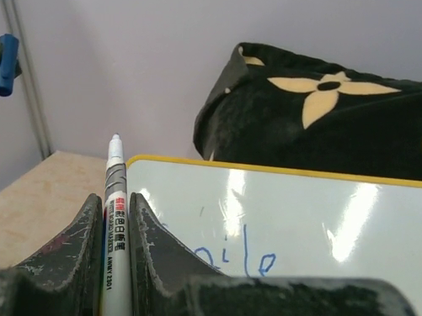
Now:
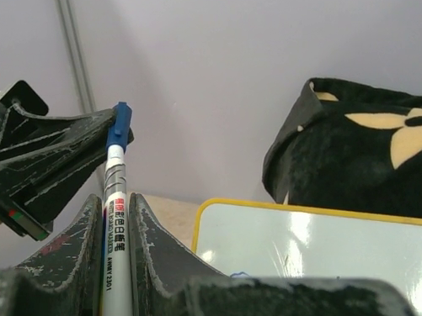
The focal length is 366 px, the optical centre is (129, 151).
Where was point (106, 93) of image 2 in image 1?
[43, 49]
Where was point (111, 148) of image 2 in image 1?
moved
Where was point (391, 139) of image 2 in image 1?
[304, 102]
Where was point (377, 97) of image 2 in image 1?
[298, 62]
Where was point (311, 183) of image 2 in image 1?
[233, 142]
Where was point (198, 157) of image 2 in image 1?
[135, 118]
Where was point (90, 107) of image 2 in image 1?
[27, 65]
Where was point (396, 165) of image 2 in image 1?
[306, 126]
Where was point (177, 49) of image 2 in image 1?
[114, 7]
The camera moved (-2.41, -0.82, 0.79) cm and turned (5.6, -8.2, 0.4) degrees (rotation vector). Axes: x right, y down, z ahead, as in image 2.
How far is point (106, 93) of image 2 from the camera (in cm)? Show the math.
Same point in image 1: (43, 49)
Lens distortion: small
Without the rotation = (43, 49) rotated by (-5.6, 8.2, -0.4) degrees = (98, 89)
Shift in x = 98 - 106 = -8 px, too small to triangulate
Depth: about 95.0 cm
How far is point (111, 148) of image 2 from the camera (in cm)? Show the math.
Same point in image 1: it moved, so can't triangulate
Depth: about 18.7 cm
